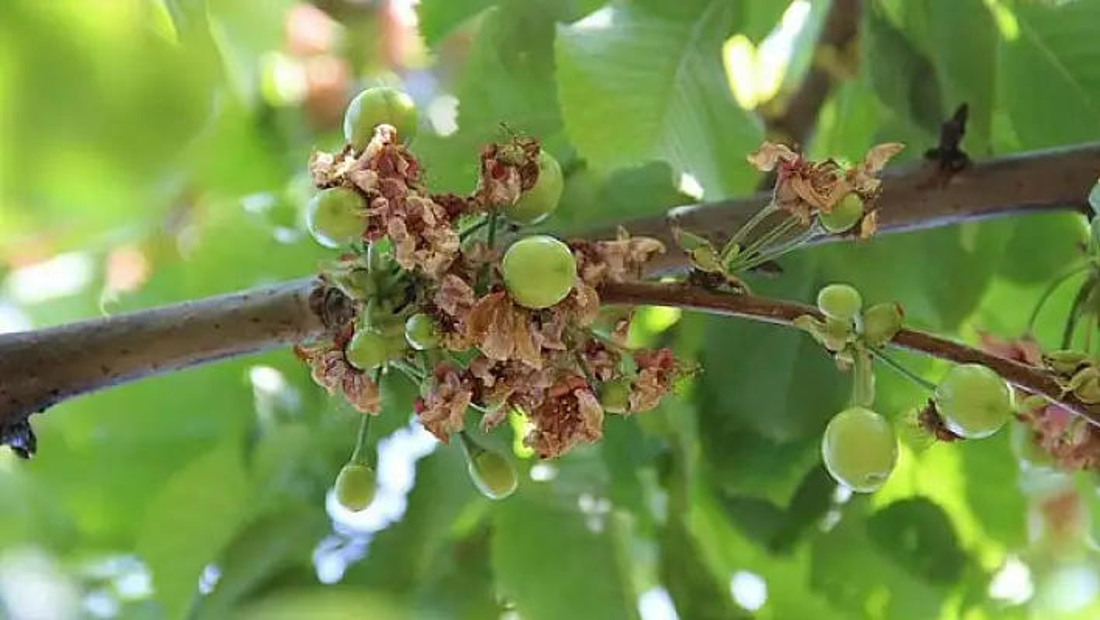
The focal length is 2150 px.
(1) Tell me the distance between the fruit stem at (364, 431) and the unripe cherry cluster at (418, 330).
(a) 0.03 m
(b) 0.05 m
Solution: a
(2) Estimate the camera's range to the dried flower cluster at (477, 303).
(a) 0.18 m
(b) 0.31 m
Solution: b
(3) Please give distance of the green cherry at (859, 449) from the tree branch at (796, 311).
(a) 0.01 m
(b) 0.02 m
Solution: b
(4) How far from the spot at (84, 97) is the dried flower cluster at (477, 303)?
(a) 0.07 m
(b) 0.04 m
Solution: a
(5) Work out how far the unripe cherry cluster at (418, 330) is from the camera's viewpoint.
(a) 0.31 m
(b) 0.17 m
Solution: a
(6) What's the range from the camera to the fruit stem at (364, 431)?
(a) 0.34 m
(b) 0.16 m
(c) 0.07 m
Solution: a
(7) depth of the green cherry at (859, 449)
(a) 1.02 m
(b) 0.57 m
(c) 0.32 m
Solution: c
